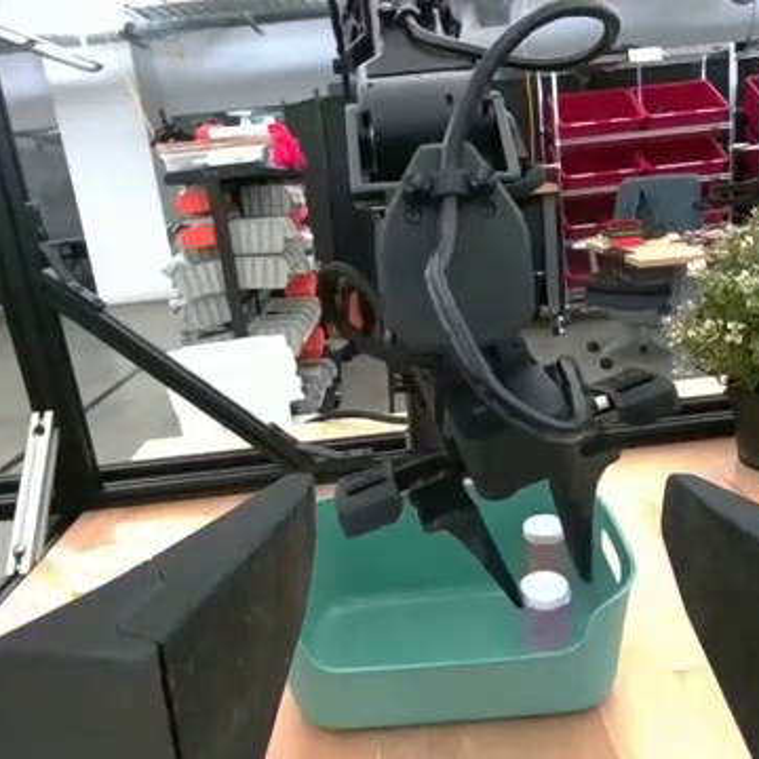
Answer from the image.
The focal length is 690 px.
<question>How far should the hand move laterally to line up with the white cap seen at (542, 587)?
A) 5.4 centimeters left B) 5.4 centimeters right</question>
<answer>B) 5.4 centimeters right</answer>
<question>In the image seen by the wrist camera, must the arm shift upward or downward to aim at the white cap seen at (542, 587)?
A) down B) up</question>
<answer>A) down</answer>
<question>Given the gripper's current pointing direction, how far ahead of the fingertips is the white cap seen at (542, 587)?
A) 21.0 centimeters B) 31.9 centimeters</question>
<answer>A) 21.0 centimeters</answer>
